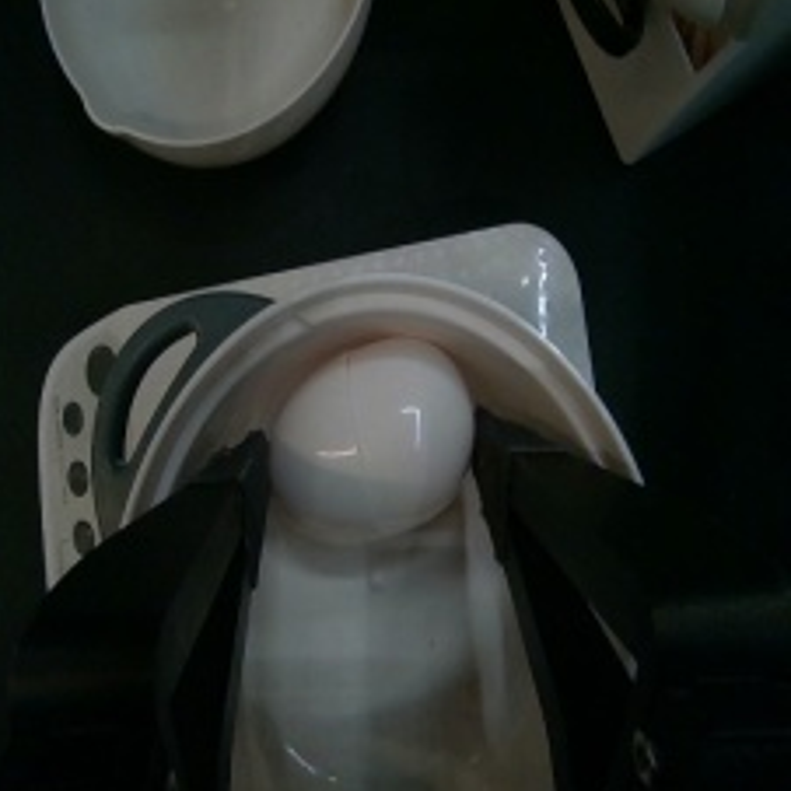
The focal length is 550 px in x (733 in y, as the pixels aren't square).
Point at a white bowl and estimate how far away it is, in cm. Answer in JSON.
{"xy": [204, 36], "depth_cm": 20.2}
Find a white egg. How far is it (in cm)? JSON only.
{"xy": [369, 456], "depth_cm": 12.2}
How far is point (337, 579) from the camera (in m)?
0.145
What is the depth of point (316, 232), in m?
0.200
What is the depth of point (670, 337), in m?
0.196
